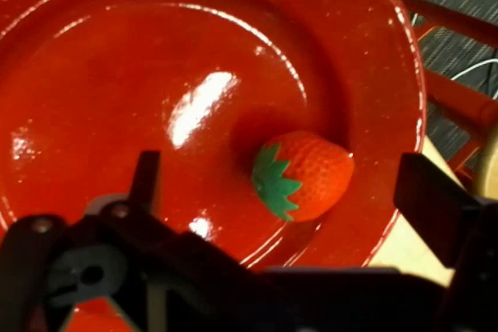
The width across the strawberry works out to 4 cm.
